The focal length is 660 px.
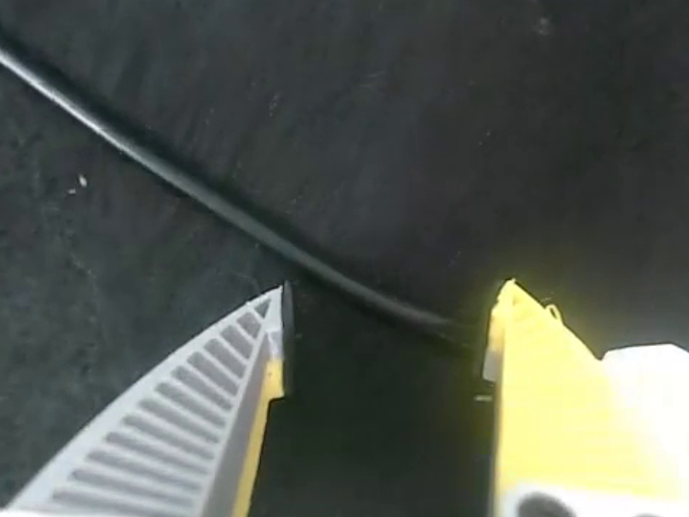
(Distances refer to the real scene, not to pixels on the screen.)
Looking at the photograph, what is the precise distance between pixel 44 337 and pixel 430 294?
0.07 meters

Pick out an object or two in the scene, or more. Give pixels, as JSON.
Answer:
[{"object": "black cord", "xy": [190, 188]}]

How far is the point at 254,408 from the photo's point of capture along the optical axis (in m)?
0.10

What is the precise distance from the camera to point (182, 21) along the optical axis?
11.2 cm

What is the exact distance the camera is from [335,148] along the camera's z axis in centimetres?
12.1

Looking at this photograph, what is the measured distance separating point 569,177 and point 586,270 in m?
0.02

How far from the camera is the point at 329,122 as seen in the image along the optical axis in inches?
4.71

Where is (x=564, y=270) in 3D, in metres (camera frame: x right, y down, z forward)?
(0.045, 0.002, 0.134)

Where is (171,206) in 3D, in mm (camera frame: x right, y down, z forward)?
(-31, -9, 117)

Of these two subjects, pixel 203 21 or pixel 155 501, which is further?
pixel 203 21

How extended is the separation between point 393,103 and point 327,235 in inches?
1.09

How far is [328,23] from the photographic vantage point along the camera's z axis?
116 mm

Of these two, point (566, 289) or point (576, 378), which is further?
point (566, 289)

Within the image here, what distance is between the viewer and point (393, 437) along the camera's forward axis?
134 millimetres

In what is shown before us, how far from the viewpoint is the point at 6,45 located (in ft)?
0.35

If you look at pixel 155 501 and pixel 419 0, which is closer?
pixel 155 501

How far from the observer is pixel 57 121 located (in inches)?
4.38

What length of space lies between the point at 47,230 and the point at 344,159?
0.174 ft
